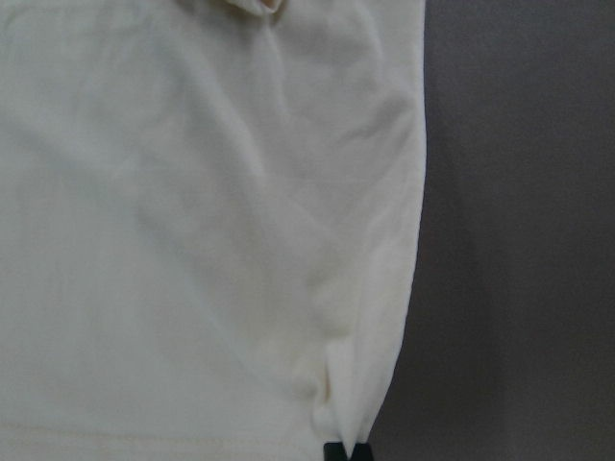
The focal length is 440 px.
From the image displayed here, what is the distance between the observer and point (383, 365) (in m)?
0.163

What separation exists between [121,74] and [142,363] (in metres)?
0.130

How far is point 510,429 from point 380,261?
0.283 feet

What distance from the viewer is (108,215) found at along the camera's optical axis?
0.200 m

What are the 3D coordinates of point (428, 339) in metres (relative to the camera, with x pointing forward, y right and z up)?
(0.184, 0.049, -0.046)

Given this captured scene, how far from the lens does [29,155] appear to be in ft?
0.674

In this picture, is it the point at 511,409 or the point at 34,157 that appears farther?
the point at 34,157

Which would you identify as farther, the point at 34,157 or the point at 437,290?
the point at 34,157

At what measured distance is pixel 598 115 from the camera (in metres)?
0.174

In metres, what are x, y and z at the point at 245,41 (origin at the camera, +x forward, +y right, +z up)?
(0.191, -0.027, 0.081)

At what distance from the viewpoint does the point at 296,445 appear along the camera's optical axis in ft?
0.607

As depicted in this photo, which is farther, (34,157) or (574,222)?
(34,157)

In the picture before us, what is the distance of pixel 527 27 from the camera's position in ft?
0.580

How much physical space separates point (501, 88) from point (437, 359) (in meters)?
0.113

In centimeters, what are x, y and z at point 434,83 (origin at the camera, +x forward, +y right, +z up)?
(18.3, 5.2, 6.0)

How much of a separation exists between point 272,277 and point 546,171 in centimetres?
11.9

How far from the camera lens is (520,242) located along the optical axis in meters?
0.179

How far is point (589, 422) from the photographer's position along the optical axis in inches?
6.93

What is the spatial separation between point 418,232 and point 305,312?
58mm

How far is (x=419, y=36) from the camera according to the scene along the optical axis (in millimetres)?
183

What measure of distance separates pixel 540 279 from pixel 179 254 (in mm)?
151
